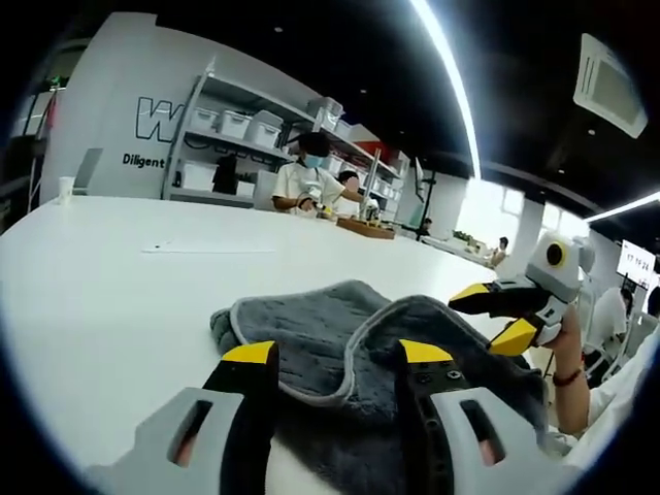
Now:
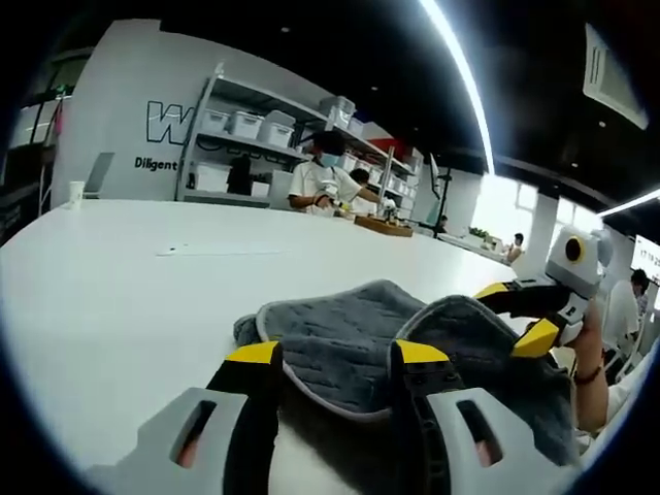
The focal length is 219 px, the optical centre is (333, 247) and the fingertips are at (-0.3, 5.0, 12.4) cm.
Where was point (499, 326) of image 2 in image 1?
[461, 325]
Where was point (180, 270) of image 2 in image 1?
[164, 267]
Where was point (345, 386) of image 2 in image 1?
[308, 375]
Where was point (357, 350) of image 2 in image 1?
[321, 343]
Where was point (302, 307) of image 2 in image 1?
[274, 303]
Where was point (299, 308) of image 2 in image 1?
[271, 304]
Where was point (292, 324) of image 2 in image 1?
[263, 318]
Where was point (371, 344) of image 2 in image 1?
[336, 339]
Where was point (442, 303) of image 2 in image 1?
[405, 302]
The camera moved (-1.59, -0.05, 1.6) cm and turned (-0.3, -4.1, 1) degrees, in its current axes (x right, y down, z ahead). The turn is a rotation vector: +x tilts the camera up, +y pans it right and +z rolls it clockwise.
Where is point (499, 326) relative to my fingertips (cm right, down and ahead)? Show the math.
Match in image 1: (461, 325)
Lens distortion: too large to triangulate
Depth by eye ≈ 14.1 cm
Right of the camera ≈ 14.5 cm
Down from the camera ≈ 6.9 cm
Offset = (right, down, depth) - fingertips = (14.5, 6.9, 14.1) - (-0.3, 5.0, 12.4) = (14.8, 1.9, 1.7) cm
Would closing now pinch that exact spot? no
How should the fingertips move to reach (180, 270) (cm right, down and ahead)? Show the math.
Match in image 1: (164, 267)
Lens distortion: too large to triangulate
Depth by eye ≈ 24.8 cm
Right of the camera ≈ -21.2 cm
Down from the camera ≈ 3.2 cm
Offset = (right, down, depth) - fingertips = (-21.2, 3.2, 24.8) - (-0.3, 5.0, 12.4) = (-20.9, -1.8, 12.4) cm
Would closing now pinch that exact spot? no
